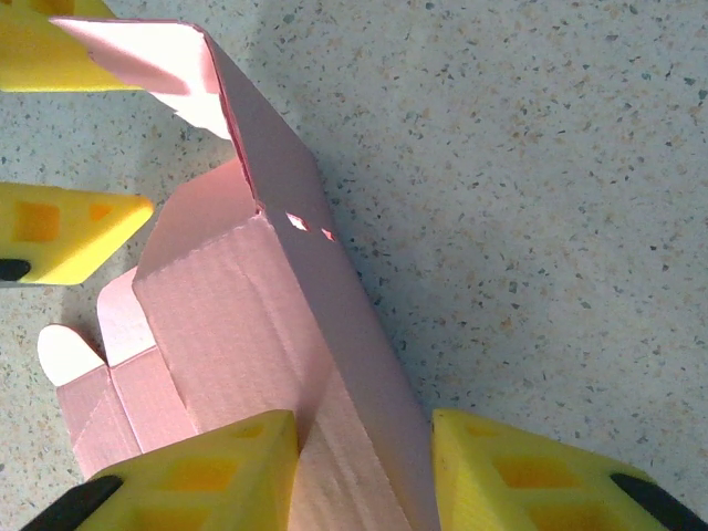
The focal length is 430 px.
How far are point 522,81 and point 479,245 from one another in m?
0.067

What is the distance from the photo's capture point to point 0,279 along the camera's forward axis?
11.0 cm

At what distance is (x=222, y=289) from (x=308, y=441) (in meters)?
0.038

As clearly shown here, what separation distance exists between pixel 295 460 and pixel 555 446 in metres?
0.052

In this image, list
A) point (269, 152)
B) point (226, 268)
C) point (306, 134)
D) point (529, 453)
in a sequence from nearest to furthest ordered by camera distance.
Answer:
point (529, 453)
point (226, 268)
point (269, 152)
point (306, 134)

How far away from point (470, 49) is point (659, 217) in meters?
0.099

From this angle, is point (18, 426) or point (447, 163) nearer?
point (447, 163)

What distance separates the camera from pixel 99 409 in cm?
21.5

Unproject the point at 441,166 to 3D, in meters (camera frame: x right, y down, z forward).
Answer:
(0.036, -0.043, 0.181)

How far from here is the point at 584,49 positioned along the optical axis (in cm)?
16.6

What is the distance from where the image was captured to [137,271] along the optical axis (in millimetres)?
104

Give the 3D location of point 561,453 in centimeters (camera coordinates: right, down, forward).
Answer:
(3.3, 2.9, 6.9)

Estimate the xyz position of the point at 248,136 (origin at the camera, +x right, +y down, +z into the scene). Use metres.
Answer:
(-0.026, -0.032, 0.103)

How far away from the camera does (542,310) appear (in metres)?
0.174

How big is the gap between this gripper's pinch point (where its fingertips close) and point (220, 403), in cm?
3.3

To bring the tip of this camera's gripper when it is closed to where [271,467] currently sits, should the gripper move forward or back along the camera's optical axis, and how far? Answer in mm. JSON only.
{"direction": "back", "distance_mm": 21}

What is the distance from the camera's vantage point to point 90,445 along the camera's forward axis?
21.8 cm

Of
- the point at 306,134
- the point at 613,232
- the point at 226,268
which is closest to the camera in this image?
the point at 226,268

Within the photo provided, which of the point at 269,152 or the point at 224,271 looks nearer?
the point at 224,271

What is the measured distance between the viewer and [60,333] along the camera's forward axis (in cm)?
22.5

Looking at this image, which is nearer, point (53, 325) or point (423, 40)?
point (423, 40)

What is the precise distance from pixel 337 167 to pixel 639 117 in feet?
0.394

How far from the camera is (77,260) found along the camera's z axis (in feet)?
0.402

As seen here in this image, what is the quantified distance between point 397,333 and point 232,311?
0.105 meters

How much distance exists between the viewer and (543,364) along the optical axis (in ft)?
0.575

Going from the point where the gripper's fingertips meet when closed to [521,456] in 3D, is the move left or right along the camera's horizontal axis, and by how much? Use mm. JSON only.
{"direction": "right", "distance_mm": 26}

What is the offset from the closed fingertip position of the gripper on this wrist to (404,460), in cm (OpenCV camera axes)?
(1.1, 1.4, 1.7)
